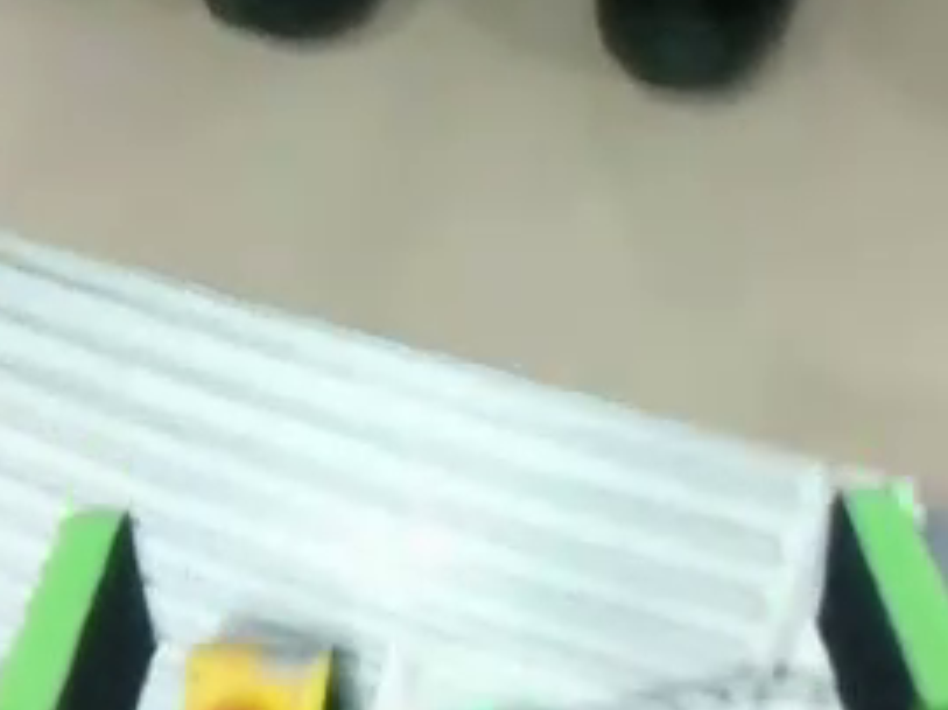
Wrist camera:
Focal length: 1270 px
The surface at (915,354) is 0 millimeters above the table.
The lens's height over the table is 492 millimeters.
